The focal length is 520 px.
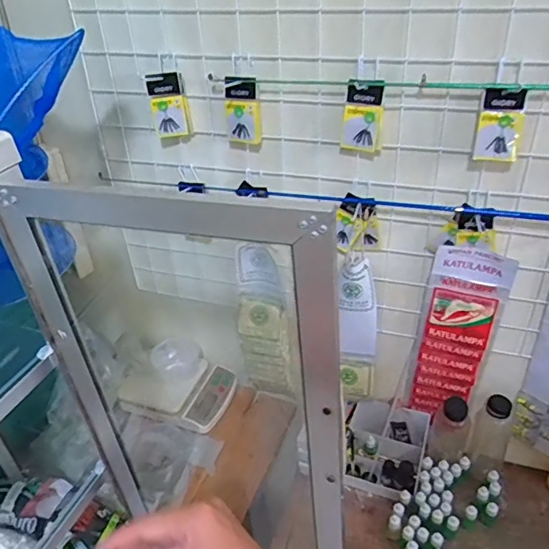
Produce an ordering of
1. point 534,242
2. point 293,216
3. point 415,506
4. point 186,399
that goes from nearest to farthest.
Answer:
point 293,216 → point 534,242 → point 415,506 → point 186,399

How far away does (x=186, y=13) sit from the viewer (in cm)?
72.3

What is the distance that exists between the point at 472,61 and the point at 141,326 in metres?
0.81

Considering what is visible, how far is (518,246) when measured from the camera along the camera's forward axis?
0.76 meters

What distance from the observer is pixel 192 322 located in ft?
3.52

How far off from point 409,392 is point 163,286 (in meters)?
0.52

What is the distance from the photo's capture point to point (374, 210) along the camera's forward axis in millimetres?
785

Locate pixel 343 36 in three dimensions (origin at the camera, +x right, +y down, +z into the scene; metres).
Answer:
(0.090, -0.309, 0.671)

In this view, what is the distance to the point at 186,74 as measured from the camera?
771 mm

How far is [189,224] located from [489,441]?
0.84m

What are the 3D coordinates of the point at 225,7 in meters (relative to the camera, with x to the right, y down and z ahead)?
(-0.066, -0.361, 0.699)

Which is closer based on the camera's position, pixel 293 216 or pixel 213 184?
pixel 293 216

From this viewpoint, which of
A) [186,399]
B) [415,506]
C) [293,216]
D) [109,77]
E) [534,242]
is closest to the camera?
[293,216]

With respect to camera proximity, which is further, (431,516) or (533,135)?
(431,516)

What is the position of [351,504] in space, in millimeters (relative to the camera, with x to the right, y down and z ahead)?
(143, 426, 954)

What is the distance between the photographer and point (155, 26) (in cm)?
74.9

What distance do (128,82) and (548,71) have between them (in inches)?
23.39

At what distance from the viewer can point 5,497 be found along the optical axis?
2.459 feet

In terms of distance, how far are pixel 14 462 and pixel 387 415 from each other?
0.66 m

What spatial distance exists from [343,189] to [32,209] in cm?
48.4

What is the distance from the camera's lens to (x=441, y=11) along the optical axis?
0.63 metres

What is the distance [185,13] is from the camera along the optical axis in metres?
0.72

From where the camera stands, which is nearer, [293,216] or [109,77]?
[293,216]
